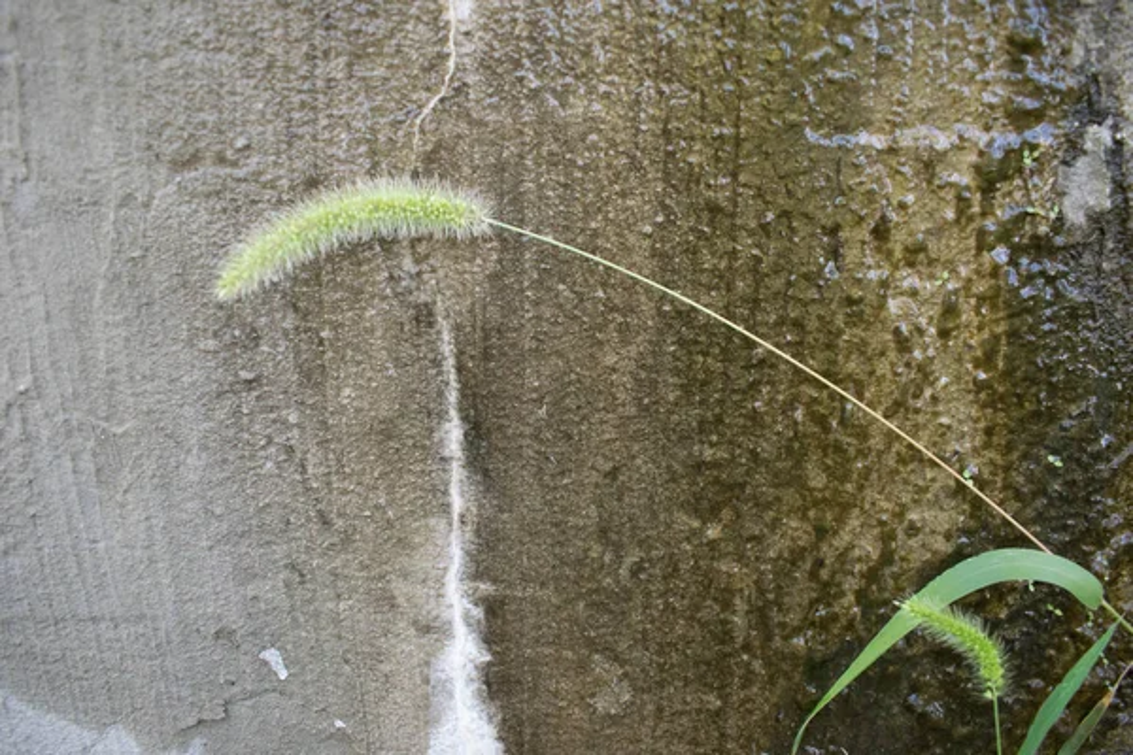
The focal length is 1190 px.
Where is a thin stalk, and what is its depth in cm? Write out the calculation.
Position in the image: (786, 359)
Opposite edges: (486, 218), (1126, 625)
Size in pixels = √((1126 − 486)² + (625 − 218)²) = 758 px
True size ≈ 19.5 cm
Depth = focal length × true size / size in pixels = 1190 × 19.5 / 758 = 30.6 cm
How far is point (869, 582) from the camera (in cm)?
32.8
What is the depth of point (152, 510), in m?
0.31
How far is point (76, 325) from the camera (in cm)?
30.1
